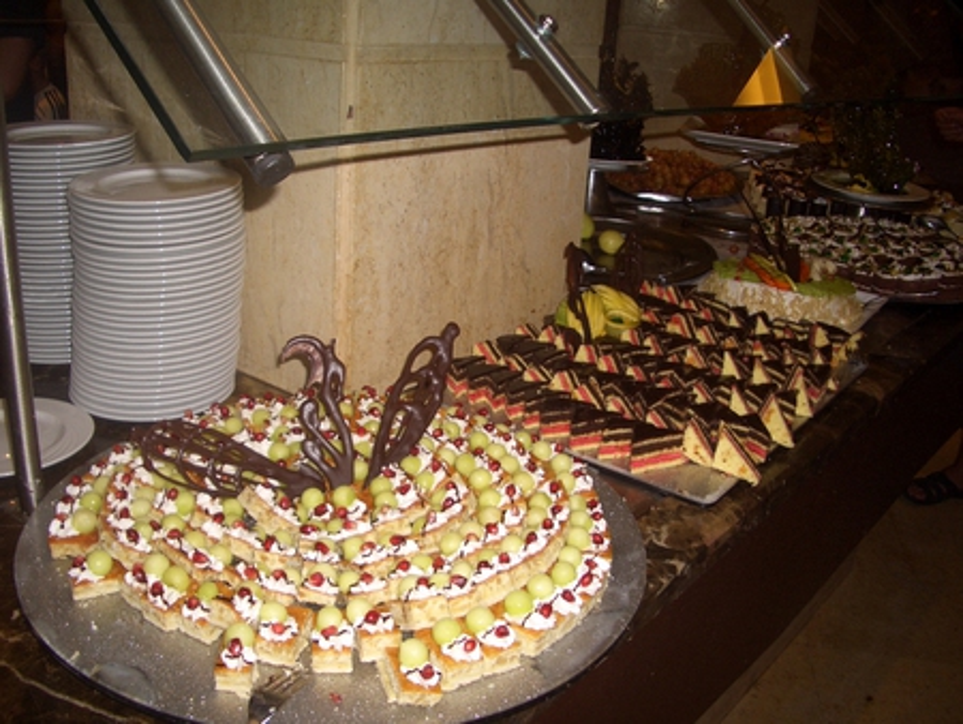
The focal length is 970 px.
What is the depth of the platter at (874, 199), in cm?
273.0
